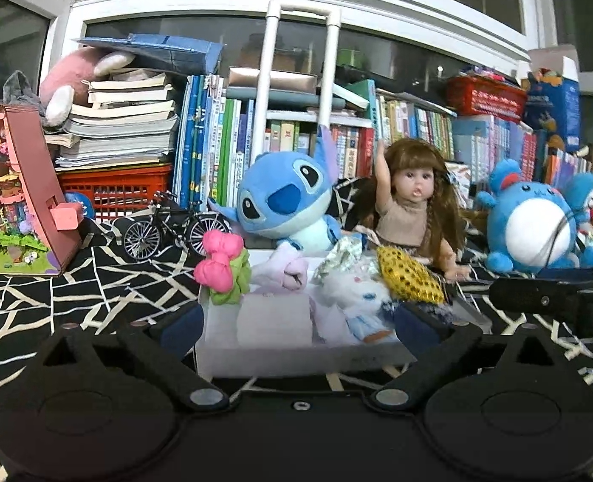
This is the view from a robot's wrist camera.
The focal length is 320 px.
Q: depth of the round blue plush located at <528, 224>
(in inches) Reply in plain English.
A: Estimated at 18.9 inches.
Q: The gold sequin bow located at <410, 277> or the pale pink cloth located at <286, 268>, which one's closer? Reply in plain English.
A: I'd say the gold sequin bow.
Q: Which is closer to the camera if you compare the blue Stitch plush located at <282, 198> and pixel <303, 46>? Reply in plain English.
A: The blue Stitch plush located at <282, 198>.
